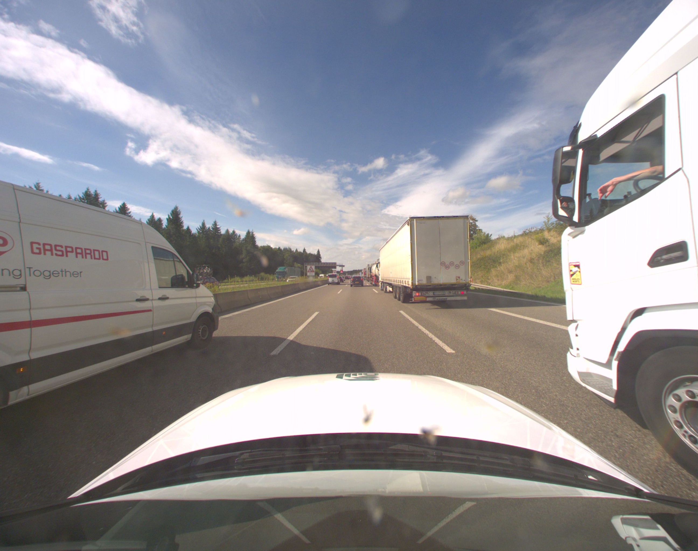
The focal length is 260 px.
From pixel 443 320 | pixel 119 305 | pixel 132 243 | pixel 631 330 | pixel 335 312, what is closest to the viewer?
pixel 631 330

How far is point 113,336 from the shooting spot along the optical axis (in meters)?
3.60

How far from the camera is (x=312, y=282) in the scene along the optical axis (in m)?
39.2

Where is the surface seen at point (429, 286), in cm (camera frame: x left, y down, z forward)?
(-329, 53, 1128)

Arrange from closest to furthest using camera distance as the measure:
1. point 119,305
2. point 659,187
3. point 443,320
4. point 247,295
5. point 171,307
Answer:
point 659,187 → point 119,305 → point 171,307 → point 443,320 → point 247,295

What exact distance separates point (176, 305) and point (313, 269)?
38.2m

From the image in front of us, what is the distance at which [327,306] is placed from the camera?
1318cm

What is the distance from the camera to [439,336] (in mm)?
6364

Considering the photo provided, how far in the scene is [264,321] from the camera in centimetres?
900

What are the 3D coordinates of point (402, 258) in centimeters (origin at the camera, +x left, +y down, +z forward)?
(-239, -75, 1281)

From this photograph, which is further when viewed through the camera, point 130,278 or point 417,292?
point 417,292

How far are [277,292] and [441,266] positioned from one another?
14.5 m

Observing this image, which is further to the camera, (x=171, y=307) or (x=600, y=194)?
(x=171, y=307)

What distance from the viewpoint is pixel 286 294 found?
23.3m

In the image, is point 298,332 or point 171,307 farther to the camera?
point 298,332

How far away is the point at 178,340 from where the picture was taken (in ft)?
16.1

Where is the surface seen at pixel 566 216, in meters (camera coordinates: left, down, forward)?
(-2.20, -0.58, 2.70)

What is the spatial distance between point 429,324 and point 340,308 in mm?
5090

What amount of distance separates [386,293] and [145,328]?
18.6m

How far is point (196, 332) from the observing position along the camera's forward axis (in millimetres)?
5382

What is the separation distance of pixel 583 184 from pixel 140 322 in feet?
20.2

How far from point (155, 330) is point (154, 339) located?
14 cm

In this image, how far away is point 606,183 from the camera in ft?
8.04
